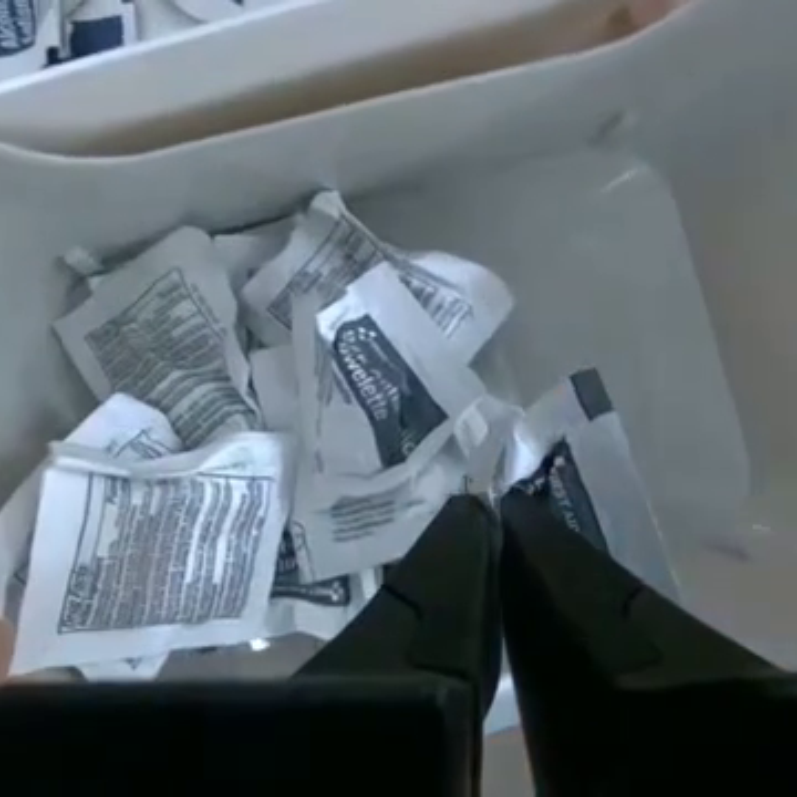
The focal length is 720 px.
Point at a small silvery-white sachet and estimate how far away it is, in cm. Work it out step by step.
Position in the image: (153, 556)
Edge pixels: (29, 558), (279, 543)
Apparent size = sqrt((279 - 29)**2 + (558 - 543)**2) = 250 px
Actual size ~ 5.1 cm
Distance from the camera = focal length * actual size / apparent size = 720 * 5.1 / 250 = 14.7 cm
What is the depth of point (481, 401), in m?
0.165
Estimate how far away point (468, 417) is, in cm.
16.3
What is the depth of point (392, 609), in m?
0.069
